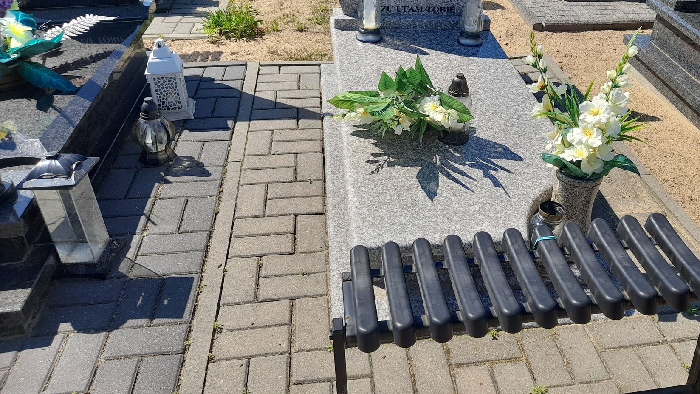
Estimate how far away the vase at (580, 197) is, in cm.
192.0
